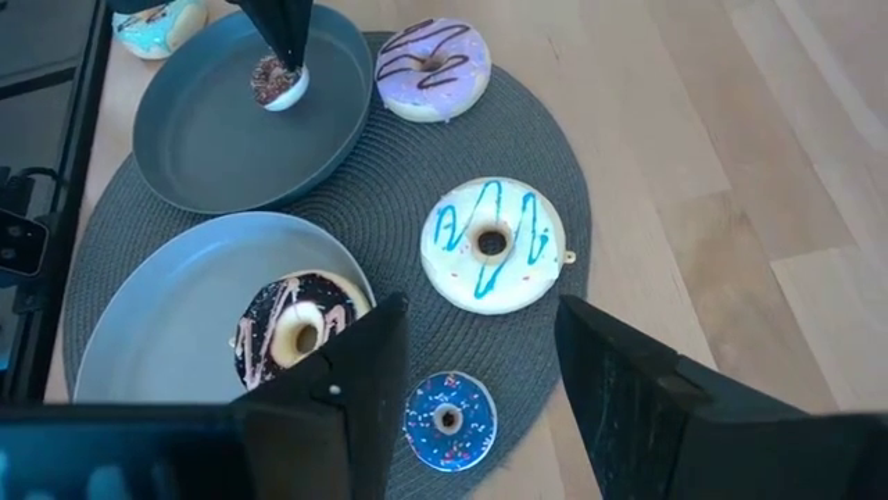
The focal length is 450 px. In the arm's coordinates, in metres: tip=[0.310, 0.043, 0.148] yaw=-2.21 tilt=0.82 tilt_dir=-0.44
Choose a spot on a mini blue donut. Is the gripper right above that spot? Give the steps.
Mini blue donut: at (451, 410)
Where the gripper would land: (519, 403)
Offset right in the image ≈ -0.035 m
Offset up in the image ≈ -0.005 m
Image right, in the arm's axes = (cos(yaw), sin(yaw)) = (cos(-2.21), sin(-2.21)) = (-0.597, -0.803)
Image up, in the arm's axes = (-sin(yaw), cos(yaw)) = (0.803, -0.597)
Move = offset right × image right + offset up × image up = -0.035 × (-0.597, -0.803) + (-0.005) × (0.803, -0.597) = (0.017, 0.031) m
New position = tip + move = (0.310, 0.043) + (0.017, 0.031) = (0.327, 0.074) m
Length of the move = √(0.017² + 0.031²) = 0.035 m
Lined up (within 0.02 m)? 0.035 ≥ 0.02, so no
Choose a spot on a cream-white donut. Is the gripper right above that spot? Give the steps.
Cream-white donut: at (494, 210)
Where the gripper would land: (519, 403)
Offset right in the image ≈ -0.006 m
Offset up in the image ≈ 0.102 m
Image right, in the arm's axes = (cos(yaw), sin(yaw)) = (cos(-2.21), sin(-2.21)) = (-0.597, -0.803)
Image up, in the arm's axes = (-sin(yaw), cos(yaw)) = (0.803, -0.597)
Move = offset right × image right + offset up × image up = -0.006 × (-0.597, -0.803) + 0.102 × (0.803, -0.597) = (0.085, -0.056) m
New position = tip + move = (0.310, 0.043) + (0.085, -0.056) = (0.395, -0.013) m
Length of the move = √(0.085² + (-0.056)²) = 0.102 m
Lined up (within 0.02 m)? 0.102 ≥ 0.02, so no
